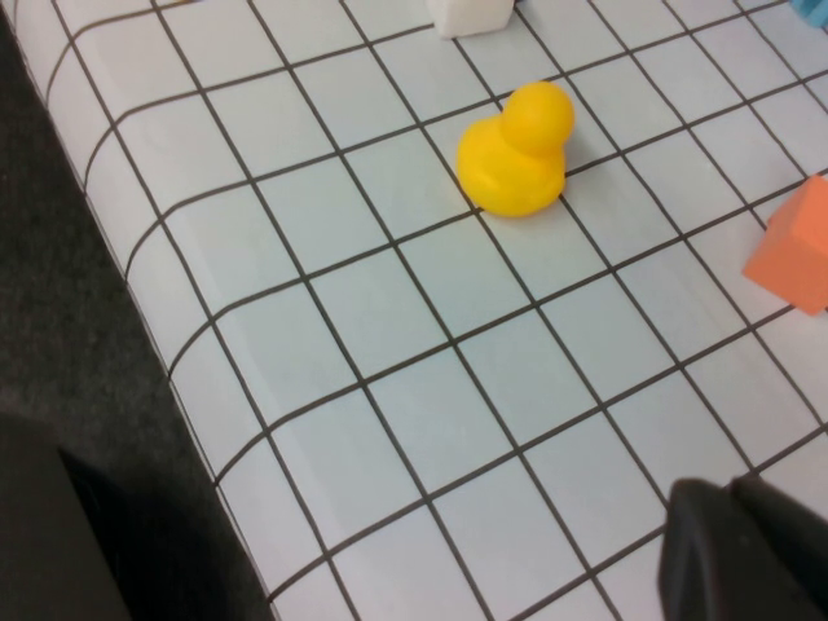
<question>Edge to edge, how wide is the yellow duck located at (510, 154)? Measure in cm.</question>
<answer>5.1</answer>
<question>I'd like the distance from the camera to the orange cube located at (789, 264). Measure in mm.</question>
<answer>392</answer>
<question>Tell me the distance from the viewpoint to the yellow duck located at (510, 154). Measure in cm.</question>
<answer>38.1</answer>
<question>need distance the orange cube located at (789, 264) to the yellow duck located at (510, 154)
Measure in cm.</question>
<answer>15.0</answer>
